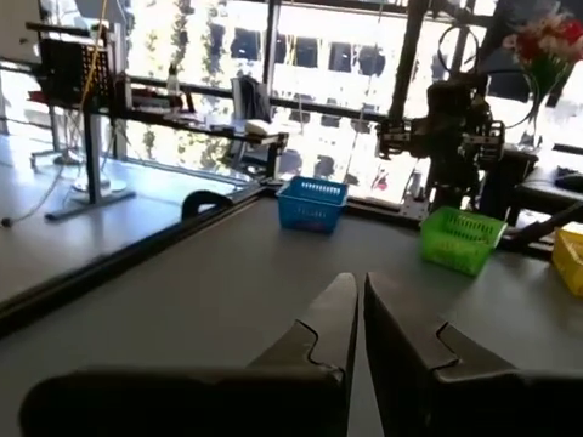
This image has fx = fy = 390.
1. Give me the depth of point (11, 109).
12.5 feet.
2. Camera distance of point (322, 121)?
10.7 feet.
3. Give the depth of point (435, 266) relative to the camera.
1.9 feet.
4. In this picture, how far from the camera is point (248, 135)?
6.9 feet.
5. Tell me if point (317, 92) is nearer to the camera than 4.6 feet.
Nope.
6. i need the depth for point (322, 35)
10.0 feet.
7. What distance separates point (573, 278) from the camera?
1.7 feet.
